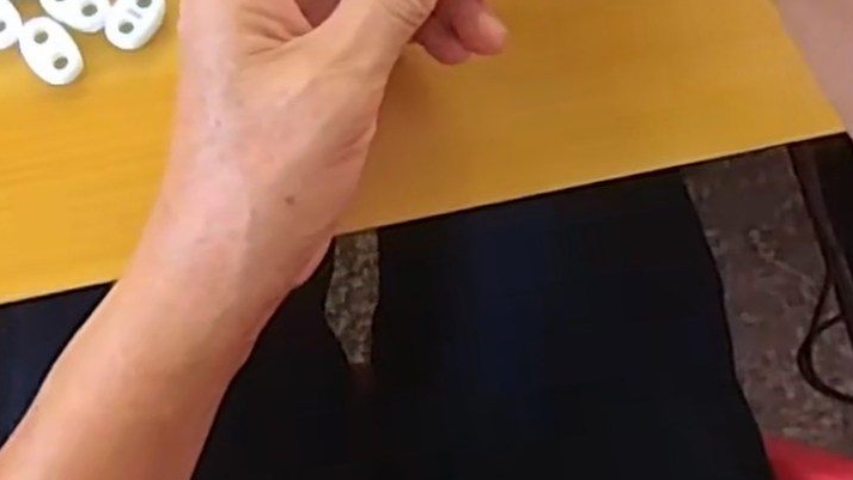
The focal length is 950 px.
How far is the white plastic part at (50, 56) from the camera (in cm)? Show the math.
Endpoints: (29, 19), (71, 84)
Real size ≈ 2.4 cm
Size in pixels = sqrt((71 - 29)^2 + (84 - 19)^2) = 77 px
Distance from the camera = focal length * real size / size in pixels = 950 * 2.4 / 77 = 29.6 cm
